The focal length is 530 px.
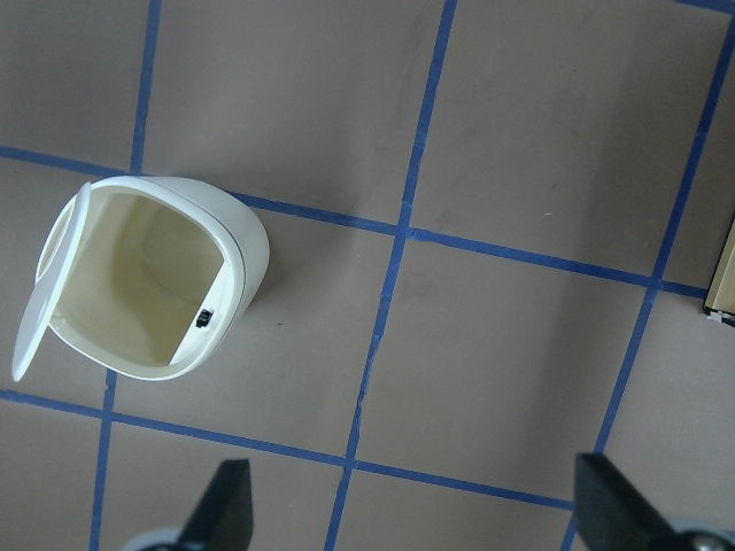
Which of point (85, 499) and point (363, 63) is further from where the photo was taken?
point (85, 499)

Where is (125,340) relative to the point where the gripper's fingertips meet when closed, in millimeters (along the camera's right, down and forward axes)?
(-198, -8, 240)

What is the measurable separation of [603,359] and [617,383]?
29 millimetres

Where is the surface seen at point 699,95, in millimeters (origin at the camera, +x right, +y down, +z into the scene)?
(277, -150, 449)

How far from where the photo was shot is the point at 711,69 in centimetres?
44.4

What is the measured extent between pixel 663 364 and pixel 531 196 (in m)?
0.207

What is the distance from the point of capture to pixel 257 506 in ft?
1.781

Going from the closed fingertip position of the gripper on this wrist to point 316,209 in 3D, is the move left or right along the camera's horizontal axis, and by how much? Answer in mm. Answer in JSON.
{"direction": "left", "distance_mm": 63}

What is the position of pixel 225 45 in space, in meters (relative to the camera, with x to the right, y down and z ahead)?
(-0.126, -0.192, 0.448)

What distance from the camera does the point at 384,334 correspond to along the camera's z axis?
1.644 feet

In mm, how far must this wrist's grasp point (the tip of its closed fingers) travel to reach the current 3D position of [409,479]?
402

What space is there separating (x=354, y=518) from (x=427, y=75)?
43.5cm

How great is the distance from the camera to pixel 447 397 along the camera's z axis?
51.3cm

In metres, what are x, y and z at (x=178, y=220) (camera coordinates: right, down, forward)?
(-0.176, -0.046, 0.478)

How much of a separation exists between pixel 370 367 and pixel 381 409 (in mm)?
44

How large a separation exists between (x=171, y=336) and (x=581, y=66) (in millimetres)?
415

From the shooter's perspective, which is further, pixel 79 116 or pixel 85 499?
pixel 85 499

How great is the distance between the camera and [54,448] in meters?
0.536

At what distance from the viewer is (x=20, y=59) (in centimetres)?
45.3

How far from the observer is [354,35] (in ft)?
1.459

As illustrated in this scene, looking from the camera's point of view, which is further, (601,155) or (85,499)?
(85,499)

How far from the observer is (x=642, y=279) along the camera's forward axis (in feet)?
1.588

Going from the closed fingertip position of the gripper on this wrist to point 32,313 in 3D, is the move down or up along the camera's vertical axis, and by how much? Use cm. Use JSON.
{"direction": "up", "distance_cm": 3.6}

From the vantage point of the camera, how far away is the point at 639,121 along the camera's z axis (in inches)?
17.89

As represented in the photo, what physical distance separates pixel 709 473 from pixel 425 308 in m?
0.332
